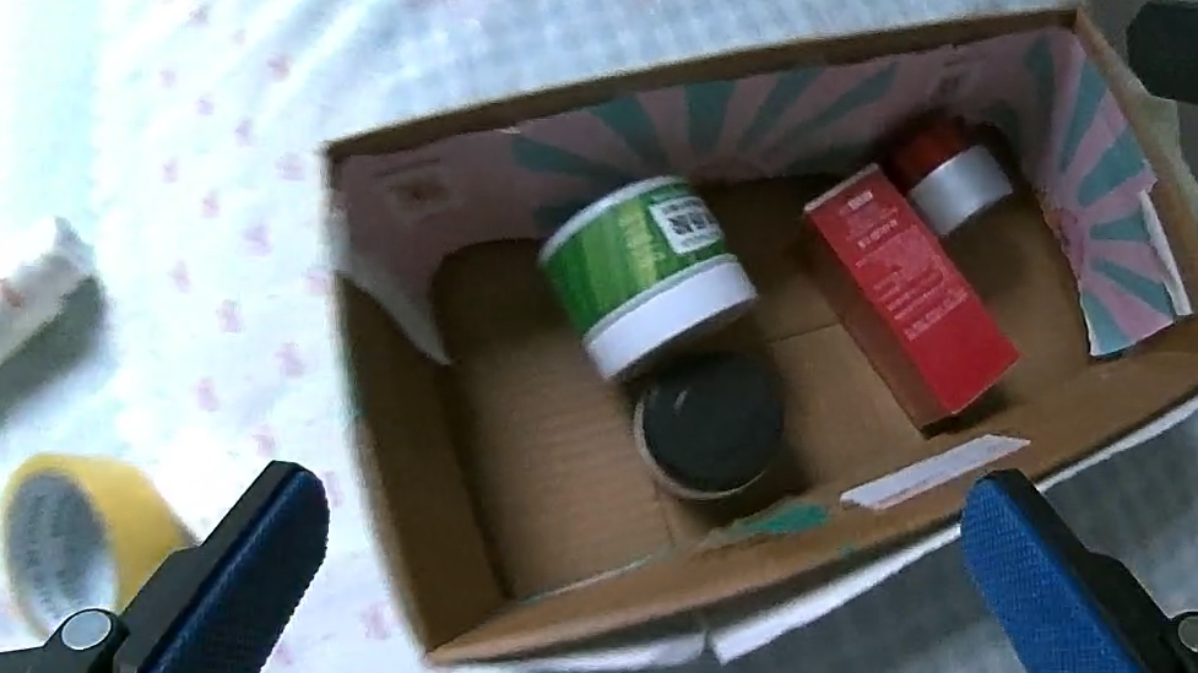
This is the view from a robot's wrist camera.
In the actual world, the black-lidded jar at pixel 710,419 is how far from the white tube at pixel 14,304? [millimetres] about 326 mm
In the actual world, the red carton at pixel 910,298 is how far from the open cardboard box at pixel 450,535? [millimetres] about 187 mm
In the actual world, the red-and-silver jar at pixel 947,177 is how far from the yellow tape roll at pixel 75,535? [millimetres] about 421 mm
Checking: how far is the open cardboard box from my camera right now? [millimetres] about 238 mm
For a 80 mm opening, is the green-and-white jar at pixel 650,273 narrow enough? (yes/no) yes
